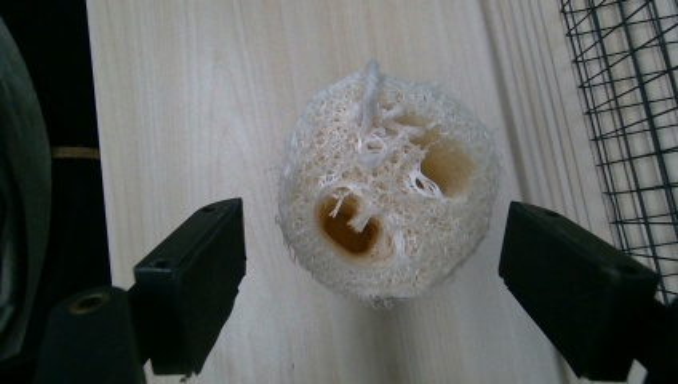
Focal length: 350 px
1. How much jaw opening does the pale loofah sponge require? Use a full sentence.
The pale loofah sponge has a width of 2.3 in.
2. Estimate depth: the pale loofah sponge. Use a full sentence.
The pale loofah sponge lies at roughly 3.6 in from the camera.
